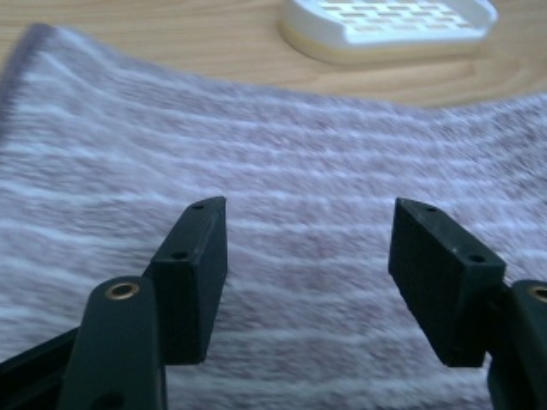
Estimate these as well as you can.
Q: Between point (501, 105) and the towel near (322, 180), how far is it?
A: 15.3 centimeters.
Q: Between point (277, 315) and point (491, 209), how far is it?
A: 12.4 centimeters.
Q: Between point (378, 304) and point (476, 310), how far is it?
A: 6.7 centimeters.
Q: Between point (53, 181) and point (532, 217), how far is it?
A: 21.7 centimeters.
Q: What's the z-distance of point (378, 304) from the camera?
A: 13.7 centimeters.
Q: Depth reading at the towel near (322, 180)?
A: 16.9 centimeters.
Q: From the camera's viewpoint, is point (491, 209) closer in than point (476, 310)? Return a boolean.
A: False
